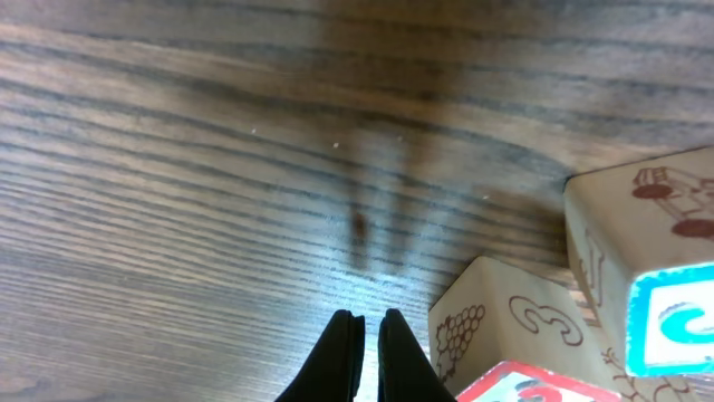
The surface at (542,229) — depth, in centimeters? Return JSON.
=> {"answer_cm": 9.0}
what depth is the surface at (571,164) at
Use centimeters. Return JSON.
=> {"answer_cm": 8.0}
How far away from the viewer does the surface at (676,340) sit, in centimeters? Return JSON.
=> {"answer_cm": 6.4}
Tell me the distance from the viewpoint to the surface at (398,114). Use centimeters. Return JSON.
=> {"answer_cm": 7.7}
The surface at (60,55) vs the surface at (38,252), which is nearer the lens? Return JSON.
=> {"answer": "surface at (60,55)"}
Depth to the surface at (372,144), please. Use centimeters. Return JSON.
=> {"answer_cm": 8.2}
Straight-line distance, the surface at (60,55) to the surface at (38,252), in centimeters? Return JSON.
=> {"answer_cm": 7.2}
